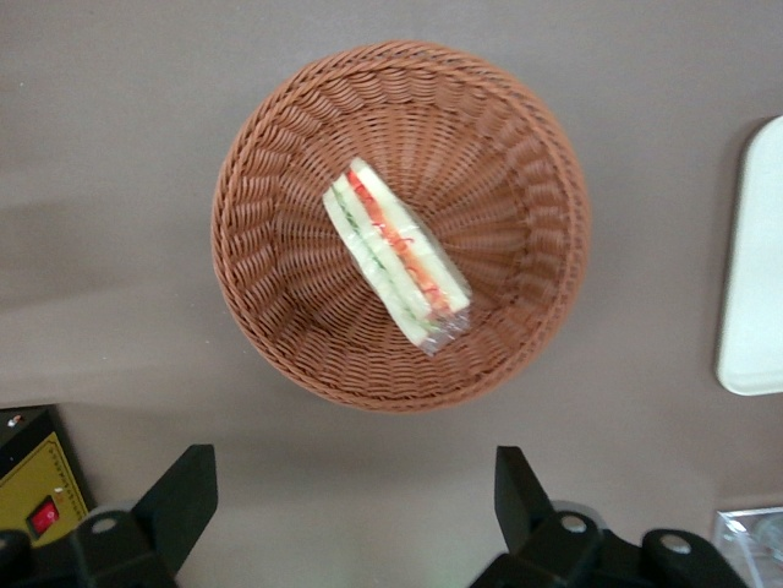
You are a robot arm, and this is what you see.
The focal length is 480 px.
The sandwich is the target. Which way does the round reddish-brown wicker basket at <264, 184> have to move in the image to reach it, right or left?
Options: right | left
Answer:
right
In the photo, which way is toward the sandwich for the gripper, vertically speaking?
Options: down | up
Answer:
up
